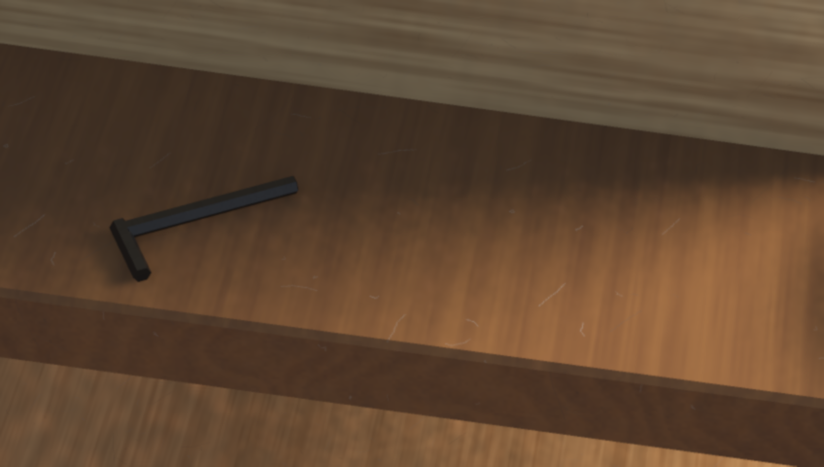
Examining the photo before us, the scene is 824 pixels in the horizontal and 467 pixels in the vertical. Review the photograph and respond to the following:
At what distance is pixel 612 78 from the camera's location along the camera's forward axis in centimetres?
80.7

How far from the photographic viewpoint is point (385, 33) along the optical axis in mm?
810

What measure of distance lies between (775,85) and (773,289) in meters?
0.066

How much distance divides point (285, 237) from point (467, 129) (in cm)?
7.3

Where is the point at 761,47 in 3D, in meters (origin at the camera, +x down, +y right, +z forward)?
(-0.055, 0.104, 0.788)

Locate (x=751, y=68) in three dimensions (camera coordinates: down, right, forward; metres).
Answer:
(-0.049, 0.101, 0.794)

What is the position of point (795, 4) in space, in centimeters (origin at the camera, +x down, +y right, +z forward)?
(-6.7, 11.2, 77.5)

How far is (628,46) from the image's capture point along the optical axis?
797 mm

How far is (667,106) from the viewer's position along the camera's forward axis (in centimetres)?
81.1

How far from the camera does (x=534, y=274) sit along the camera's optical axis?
2.540 ft

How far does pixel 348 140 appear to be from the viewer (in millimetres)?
813

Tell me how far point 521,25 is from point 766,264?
0.102 m

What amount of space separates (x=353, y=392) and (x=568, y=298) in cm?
6.8

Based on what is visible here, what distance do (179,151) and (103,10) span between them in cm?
5.3

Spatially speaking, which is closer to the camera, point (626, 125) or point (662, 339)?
point (662, 339)

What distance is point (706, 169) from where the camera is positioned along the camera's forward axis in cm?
80.7

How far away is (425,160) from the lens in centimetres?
80.7

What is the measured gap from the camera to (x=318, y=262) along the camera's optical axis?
2.544ft

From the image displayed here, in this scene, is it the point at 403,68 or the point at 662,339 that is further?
the point at 403,68
